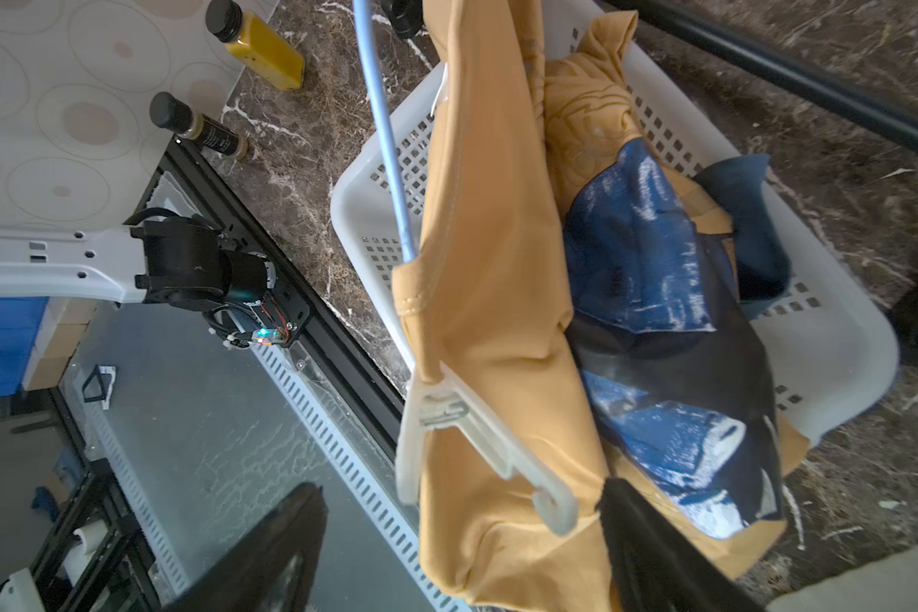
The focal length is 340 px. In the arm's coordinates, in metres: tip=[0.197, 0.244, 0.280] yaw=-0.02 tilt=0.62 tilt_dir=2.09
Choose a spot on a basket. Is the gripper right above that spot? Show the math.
Basket: pixel (825, 332)
Spot straight below the gripper: (556, 375)
Gap right in the image ~ 0.168 m
Gap up in the image ~ 0.044 m
Image right, in the arm's axes = (cos(yaw), sin(yaw)) = (cos(-0.02), sin(-0.02)) = (1.000, -0.020)
Image up, in the arm's axes = (-sin(yaw), cos(yaw)) = (0.020, 1.000)
Move = gap right * image right + gap up * image up = 0.168 * (1.000, -0.020) + 0.044 * (0.020, 1.000) = (0.169, 0.041) m
New position = tip + move = (0.197, 0.244) + (0.169, 0.041) = (0.366, 0.285) m
Length of the move = sqrt(0.169**2 + 0.041**2) = 0.174 m
Lined up (within 0.02 m)? 0.174 >= 0.02, so no
